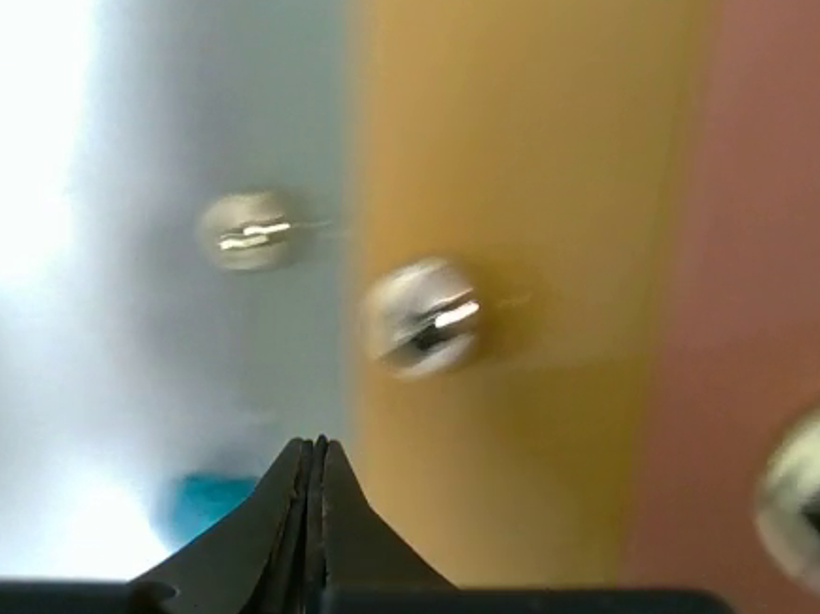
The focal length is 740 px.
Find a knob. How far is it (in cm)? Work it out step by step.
Location: (423, 307)
Edges: (401, 268), (438, 369)
Span in pixels = √((438 − 401)² + (369 − 268)²) = 108 px
True span ≈ 1.9 cm
Depth = focal length × true span ÷ span in pixels = 740 × 1.9 ÷ 108 = 13.0 cm
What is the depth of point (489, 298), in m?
0.132
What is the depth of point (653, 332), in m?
0.104
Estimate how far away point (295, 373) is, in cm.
28.7
